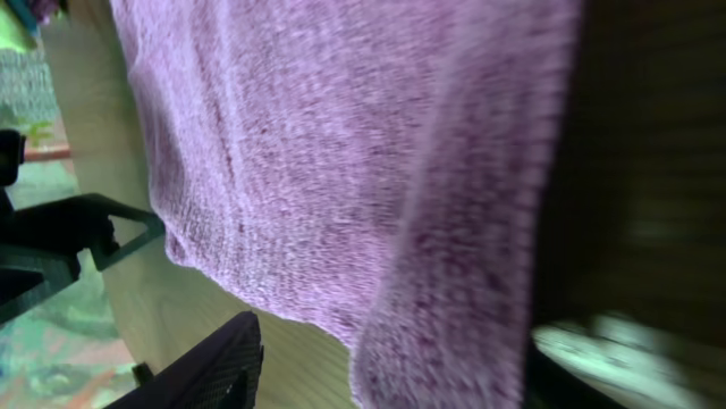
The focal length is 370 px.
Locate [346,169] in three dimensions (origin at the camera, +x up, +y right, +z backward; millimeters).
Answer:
(10, -4, -117)

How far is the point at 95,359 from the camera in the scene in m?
0.987

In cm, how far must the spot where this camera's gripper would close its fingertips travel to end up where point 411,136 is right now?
5.4

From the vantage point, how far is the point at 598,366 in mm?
74

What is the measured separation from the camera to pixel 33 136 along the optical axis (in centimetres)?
96.6

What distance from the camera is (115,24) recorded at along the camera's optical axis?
0.273 metres

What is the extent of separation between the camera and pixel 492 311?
76 mm

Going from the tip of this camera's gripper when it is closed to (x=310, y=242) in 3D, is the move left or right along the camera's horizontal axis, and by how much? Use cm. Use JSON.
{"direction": "left", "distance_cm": 1.9}

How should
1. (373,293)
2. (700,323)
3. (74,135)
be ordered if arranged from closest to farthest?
(700,323), (373,293), (74,135)

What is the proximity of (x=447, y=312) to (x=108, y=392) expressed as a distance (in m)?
1.242

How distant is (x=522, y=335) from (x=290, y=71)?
10.7cm

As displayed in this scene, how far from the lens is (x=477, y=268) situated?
0.253 ft

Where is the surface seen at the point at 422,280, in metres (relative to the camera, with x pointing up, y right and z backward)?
(-0.018, 0.015, -0.087)

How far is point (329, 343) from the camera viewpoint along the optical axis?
0.489 ft

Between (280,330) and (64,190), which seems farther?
(64,190)

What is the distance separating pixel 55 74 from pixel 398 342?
77.0 centimetres

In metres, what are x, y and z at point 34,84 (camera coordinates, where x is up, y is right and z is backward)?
(0.310, -0.855, -0.960)

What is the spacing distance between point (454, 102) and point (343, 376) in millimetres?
117

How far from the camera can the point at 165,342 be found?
407mm

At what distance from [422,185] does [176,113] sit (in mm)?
188

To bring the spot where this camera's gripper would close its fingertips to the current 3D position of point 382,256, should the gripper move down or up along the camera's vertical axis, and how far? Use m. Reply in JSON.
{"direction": "up", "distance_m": 0.019}

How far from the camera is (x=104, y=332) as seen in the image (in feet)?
3.294

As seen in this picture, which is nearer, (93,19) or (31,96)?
(93,19)

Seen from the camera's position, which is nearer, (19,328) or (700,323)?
(700,323)

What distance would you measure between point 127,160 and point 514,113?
37.1 centimetres

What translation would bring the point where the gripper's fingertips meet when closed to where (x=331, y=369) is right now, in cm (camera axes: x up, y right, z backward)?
(-3.5, -1.1, -5.8)

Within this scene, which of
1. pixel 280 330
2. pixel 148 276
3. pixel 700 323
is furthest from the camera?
pixel 148 276
